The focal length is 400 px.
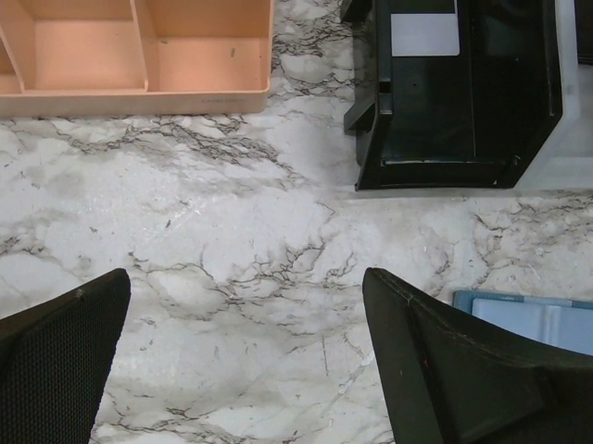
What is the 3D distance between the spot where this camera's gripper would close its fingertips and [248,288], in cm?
16.1

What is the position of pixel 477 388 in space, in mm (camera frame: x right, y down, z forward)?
(33, 31, 75)

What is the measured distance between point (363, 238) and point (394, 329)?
0.205 meters

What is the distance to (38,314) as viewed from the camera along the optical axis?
0.092 m

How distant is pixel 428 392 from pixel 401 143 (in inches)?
10.27

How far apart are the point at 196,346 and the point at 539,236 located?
0.291 m

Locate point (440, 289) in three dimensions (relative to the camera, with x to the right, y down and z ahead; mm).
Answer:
(114, 55, 329)

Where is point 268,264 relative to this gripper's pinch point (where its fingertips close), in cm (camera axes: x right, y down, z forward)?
(-0.4, 1.2, 16.0)

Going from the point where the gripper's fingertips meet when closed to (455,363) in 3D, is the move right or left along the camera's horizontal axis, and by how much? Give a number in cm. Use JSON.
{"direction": "right", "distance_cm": 5.1}

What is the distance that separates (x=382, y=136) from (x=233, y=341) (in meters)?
0.182

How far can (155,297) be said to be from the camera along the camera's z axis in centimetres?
29.3

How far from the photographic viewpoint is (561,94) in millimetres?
267

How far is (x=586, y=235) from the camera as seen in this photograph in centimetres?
35.2

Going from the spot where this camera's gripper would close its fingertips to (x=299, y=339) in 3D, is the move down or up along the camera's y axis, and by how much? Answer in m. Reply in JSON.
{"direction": "down", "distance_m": 0.071}

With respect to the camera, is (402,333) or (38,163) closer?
(402,333)

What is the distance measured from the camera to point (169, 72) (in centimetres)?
30.2

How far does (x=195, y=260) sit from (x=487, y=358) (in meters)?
0.253

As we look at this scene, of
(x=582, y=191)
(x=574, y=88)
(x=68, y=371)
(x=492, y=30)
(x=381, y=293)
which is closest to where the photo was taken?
(x=68, y=371)

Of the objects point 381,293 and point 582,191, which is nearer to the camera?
point 381,293

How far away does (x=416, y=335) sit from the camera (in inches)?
4.03

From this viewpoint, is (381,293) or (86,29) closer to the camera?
(381,293)

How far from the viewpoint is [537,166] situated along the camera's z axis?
11.62 inches

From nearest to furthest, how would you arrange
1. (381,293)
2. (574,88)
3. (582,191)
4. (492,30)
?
1. (381,293)
2. (574,88)
3. (492,30)
4. (582,191)

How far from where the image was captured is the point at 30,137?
0.285 m

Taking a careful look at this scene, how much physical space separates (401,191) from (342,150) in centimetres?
5.8

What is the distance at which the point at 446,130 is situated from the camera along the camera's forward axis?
0.336 metres

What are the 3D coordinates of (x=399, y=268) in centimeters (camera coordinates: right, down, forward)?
(8.1, 3.7, 32.5)
